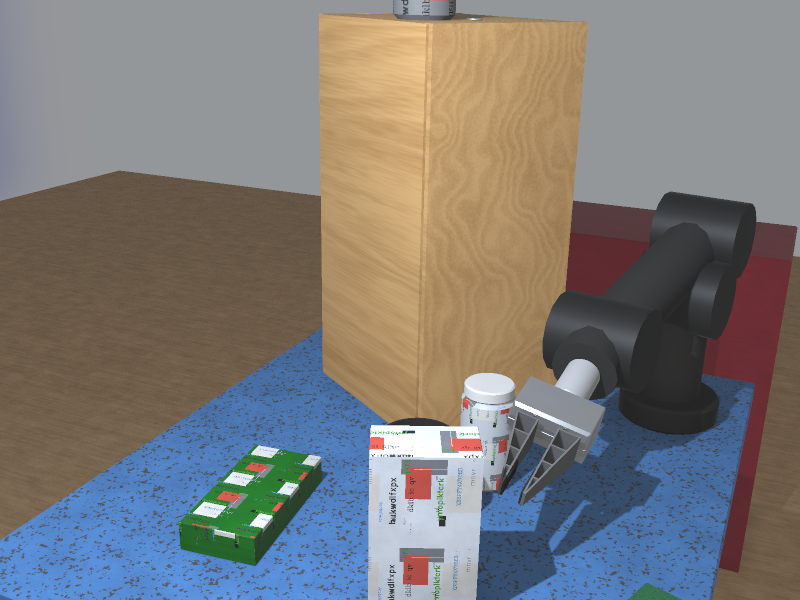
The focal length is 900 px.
Depth comparison of the jar at (490, 417) and the box at (424, 512): the farther is the jar.
Seen from the camera, of the spot at pixel (340, 262) and the spot at pixel (406, 184) the further one is the spot at pixel (340, 262).
From the camera's viewpoint, the closer of the spot at pixel (775, 477) and the spot at pixel (411, 372) is the spot at pixel (411, 372).
The spot at pixel (554, 310) is at a depth of 1.08 m.
The estimated distance from the box at (424, 512) to the jar at (490, 417) is 0.24 m.
From the lens, the spot at pixel (298, 455) is about 1.07 m away.
The spot at pixel (319, 583) sits 0.90 m from the camera.
The straight-line distance between the spot at pixel (298, 455) and the spot at pixel (319, 583) is 0.20 m.
